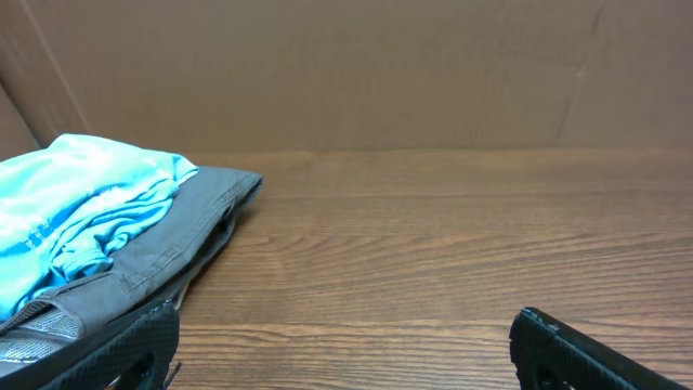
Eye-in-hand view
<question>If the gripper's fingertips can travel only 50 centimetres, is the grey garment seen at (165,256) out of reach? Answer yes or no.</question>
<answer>No</answer>
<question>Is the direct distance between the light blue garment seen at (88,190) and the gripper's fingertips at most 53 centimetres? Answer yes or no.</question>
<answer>Yes</answer>
